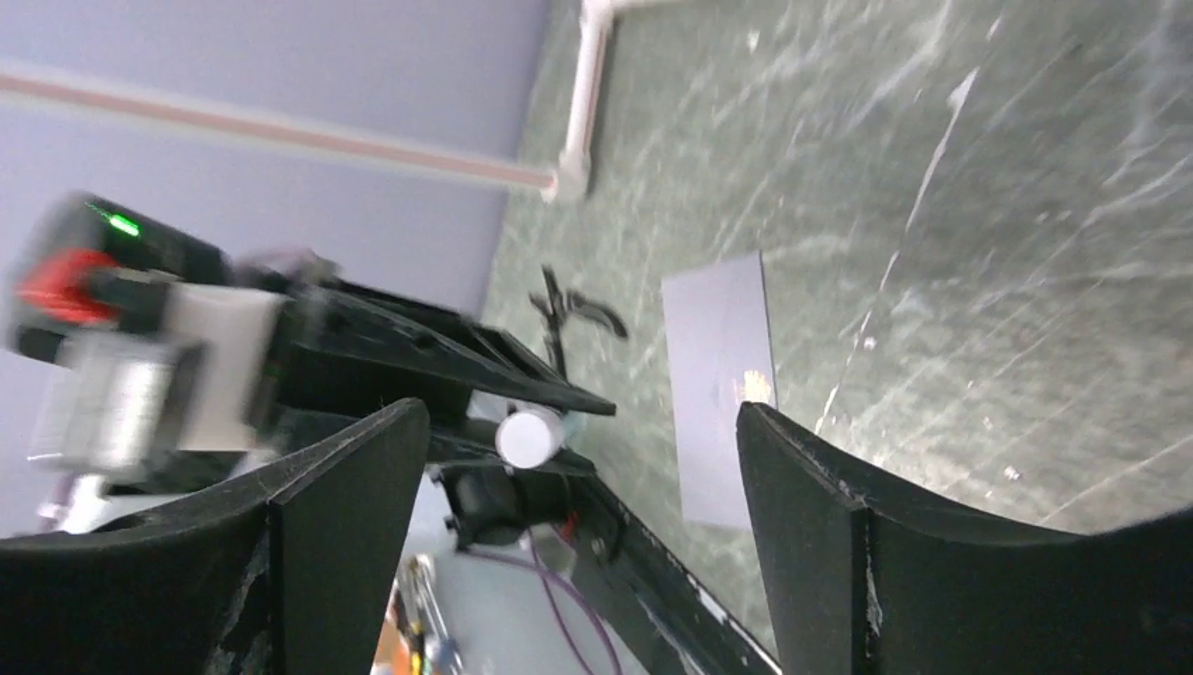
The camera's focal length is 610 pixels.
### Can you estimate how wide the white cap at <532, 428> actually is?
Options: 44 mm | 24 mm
24 mm

